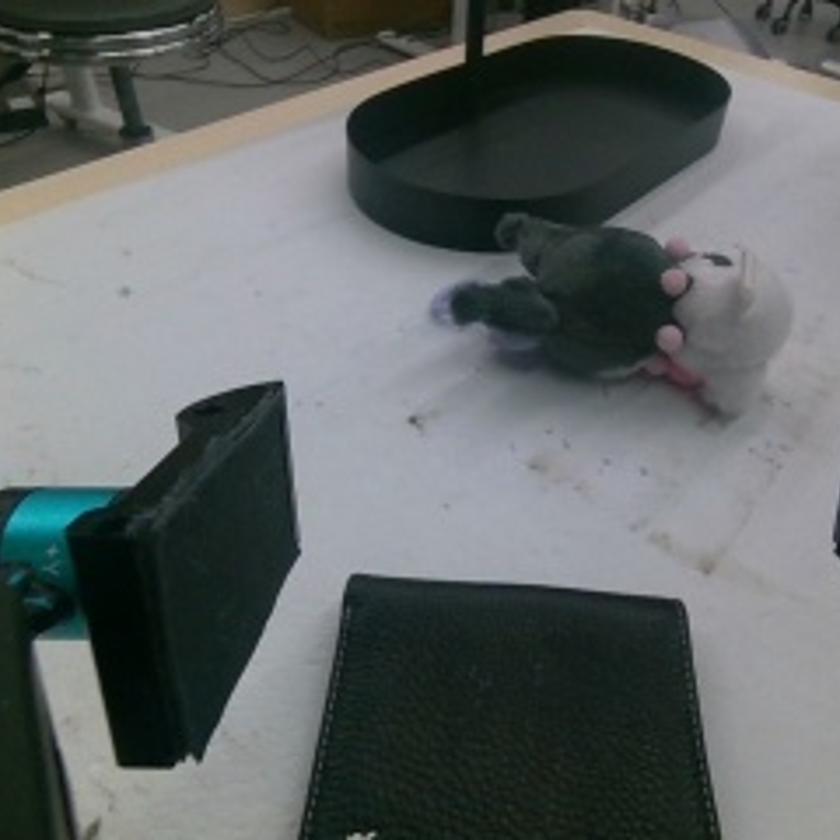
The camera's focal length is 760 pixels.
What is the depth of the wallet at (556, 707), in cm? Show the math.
Physical span ~ 9.8 cm
Edges: (327, 707), (698, 707)
Span in the image = 698 - 327 = 371 px
Distance from the camera = focal length * physical span / span in the image = 760 * 9.8 / 371 = 20.1 cm
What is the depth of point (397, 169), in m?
0.444
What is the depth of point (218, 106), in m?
2.026
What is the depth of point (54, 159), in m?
1.758
